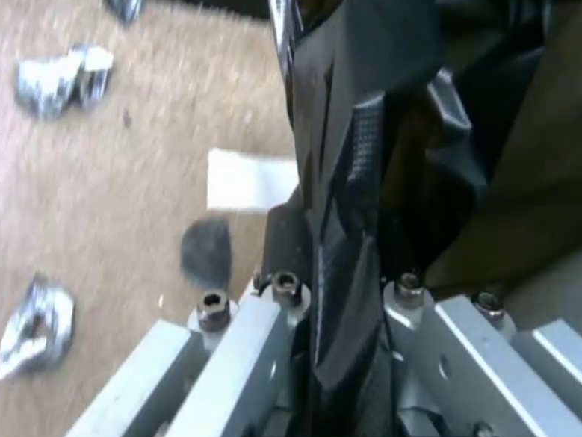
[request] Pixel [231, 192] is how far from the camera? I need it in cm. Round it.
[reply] 40 cm
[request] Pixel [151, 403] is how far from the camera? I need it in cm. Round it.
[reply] 7 cm
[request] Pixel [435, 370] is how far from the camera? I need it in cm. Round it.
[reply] 8 cm
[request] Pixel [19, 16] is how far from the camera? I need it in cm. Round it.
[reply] 39 cm
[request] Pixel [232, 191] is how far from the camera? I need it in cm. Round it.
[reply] 40 cm
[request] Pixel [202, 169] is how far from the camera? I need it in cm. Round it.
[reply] 40 cm
